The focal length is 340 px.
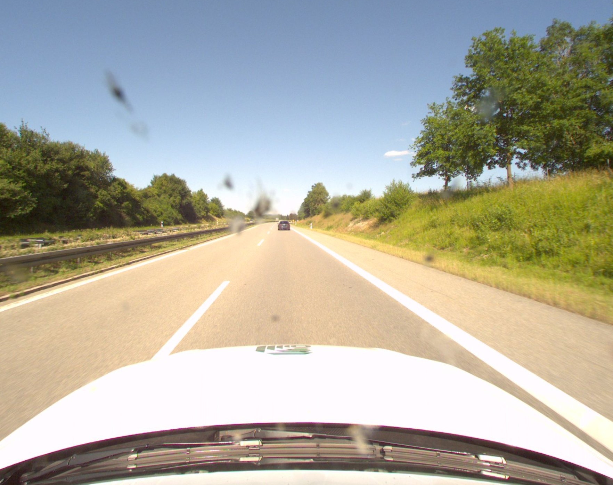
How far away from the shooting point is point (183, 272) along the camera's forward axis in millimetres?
9647

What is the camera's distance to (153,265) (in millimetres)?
11419

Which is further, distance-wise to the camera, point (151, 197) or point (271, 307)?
point (151, 197)

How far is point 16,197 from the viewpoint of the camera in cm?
2507

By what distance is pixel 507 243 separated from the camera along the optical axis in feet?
48.2

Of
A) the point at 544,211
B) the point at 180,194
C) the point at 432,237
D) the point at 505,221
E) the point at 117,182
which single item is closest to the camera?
the point at 544,211

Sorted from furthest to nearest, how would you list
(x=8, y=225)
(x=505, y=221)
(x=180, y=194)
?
1. (x=180, y=194)
2. (x=8, y=225)
3. (x=505, y=221)

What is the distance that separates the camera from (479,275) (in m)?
8.63

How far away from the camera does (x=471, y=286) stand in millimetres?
7650

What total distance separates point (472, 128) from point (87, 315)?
22.4 m

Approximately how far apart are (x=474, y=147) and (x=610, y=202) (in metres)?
11.8

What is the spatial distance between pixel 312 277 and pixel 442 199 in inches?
923

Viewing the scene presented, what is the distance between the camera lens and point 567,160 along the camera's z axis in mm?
25728

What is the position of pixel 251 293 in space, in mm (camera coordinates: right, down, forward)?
(-1183, 1040, 7008)

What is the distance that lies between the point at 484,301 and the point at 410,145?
3107 centimetres

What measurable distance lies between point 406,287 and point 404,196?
89.6 ft

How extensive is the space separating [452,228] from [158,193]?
65.2 metres

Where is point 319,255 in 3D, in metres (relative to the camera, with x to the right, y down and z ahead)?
(0.45, 0.51, 14.18)

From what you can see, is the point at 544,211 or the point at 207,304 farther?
the point at 544,211

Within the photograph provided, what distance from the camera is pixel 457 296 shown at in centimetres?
674

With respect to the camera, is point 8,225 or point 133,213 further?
point 133,213

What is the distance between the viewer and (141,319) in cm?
515

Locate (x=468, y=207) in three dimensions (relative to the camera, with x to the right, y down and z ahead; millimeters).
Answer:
(9915, -2201, 21770)
